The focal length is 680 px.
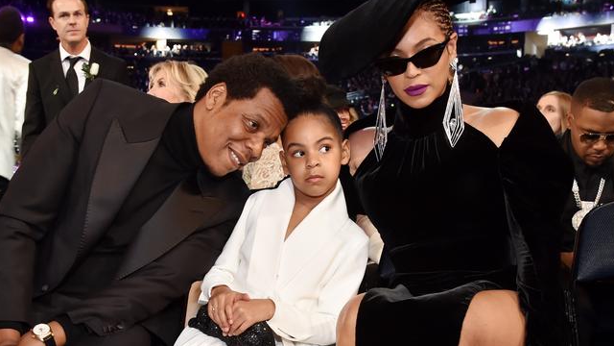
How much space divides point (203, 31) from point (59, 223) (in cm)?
3326

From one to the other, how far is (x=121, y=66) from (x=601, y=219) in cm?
357

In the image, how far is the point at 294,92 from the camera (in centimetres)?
249

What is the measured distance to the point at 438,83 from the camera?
2128 millimetres

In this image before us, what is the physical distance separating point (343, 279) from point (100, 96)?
108 cm

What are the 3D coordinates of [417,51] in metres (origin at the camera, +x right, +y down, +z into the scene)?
(0.34, -0.37, 2.10)

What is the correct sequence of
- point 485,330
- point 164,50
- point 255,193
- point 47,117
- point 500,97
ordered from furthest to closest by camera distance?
point 164,50
point 500,97
point 47,117
point 255,193
point 485,330

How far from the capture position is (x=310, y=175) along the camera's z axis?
7.88 ft

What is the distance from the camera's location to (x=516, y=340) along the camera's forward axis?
5.93 ft

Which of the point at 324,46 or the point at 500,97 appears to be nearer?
the point at 324,46

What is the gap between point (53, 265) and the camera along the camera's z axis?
2373mm

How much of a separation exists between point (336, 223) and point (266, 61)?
0.66 meters

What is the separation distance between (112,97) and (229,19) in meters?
33.9

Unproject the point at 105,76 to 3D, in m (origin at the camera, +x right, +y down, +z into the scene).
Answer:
(-1.36, -0.65, 4.61)

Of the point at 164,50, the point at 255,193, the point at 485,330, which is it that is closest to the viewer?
the point at 485,330

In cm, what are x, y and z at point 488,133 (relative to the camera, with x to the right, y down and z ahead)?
(54, -12, 205)

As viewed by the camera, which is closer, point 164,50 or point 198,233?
point 198,233

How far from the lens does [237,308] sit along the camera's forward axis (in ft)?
7.11

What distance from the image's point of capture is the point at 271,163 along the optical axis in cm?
309

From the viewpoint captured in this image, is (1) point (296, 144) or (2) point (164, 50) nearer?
(1) point (296, 144)

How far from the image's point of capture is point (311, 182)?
2.42m

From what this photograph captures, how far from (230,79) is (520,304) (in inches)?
50.6

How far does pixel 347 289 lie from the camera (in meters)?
2.28
